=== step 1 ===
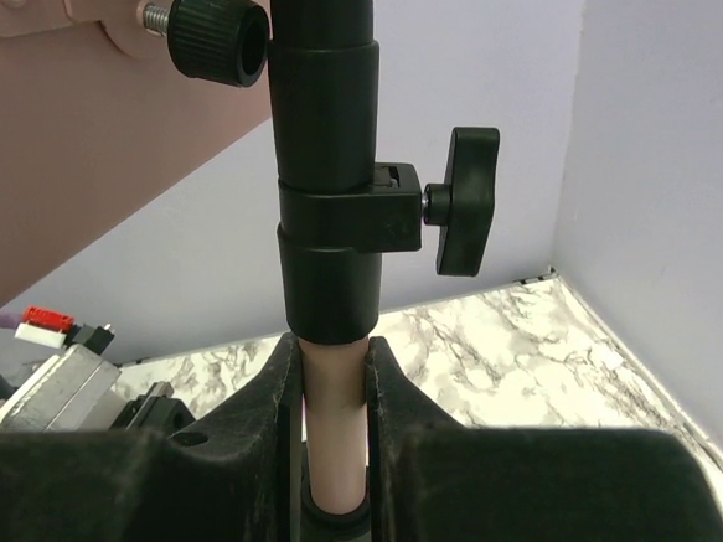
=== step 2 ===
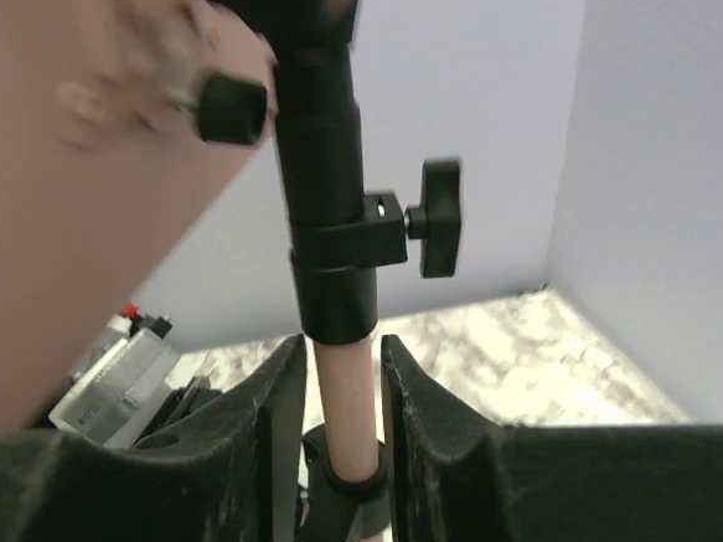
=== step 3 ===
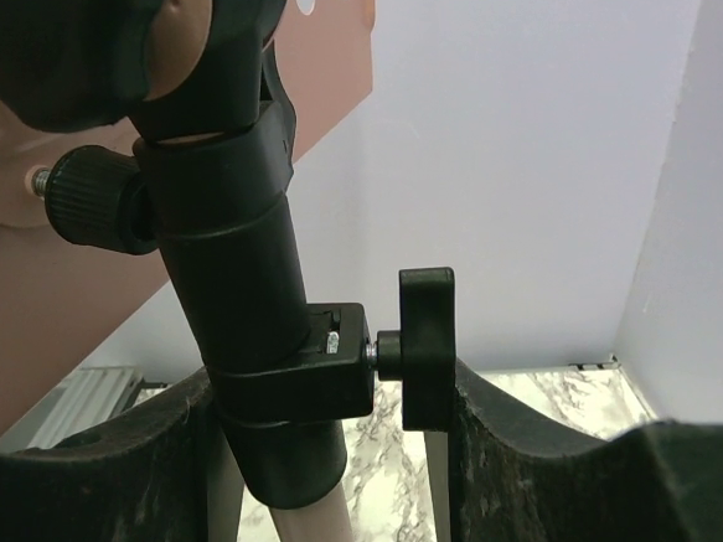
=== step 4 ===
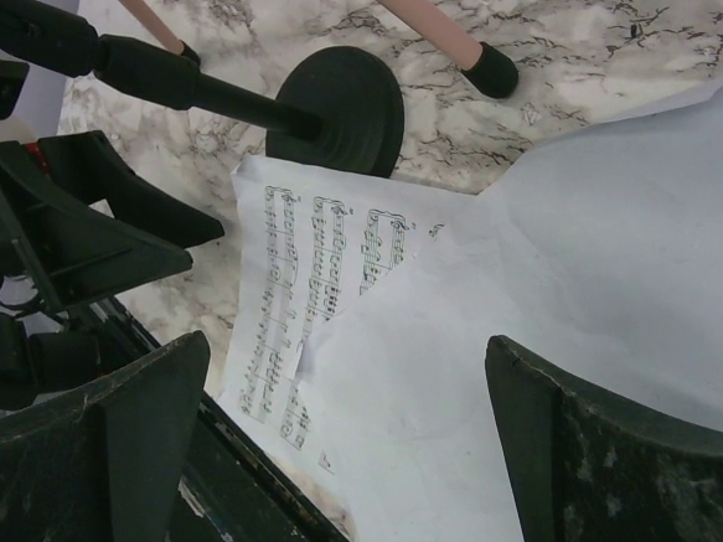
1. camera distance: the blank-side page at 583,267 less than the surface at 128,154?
Yep
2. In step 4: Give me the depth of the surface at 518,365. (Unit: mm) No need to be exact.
116 mm
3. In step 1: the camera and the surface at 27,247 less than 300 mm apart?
Yep
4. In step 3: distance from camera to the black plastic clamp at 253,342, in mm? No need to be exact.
92 mm
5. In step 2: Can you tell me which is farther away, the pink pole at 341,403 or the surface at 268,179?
The surface at 268,179
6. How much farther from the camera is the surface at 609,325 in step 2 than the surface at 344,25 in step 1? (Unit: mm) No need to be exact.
626 mm
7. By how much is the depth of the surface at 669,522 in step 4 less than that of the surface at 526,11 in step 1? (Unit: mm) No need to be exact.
511 mm
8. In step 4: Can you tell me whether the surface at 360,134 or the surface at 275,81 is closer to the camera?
The surface at 360,134
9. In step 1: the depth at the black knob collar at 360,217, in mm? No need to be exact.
106 mm
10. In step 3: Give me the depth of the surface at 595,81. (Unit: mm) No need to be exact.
543 mm
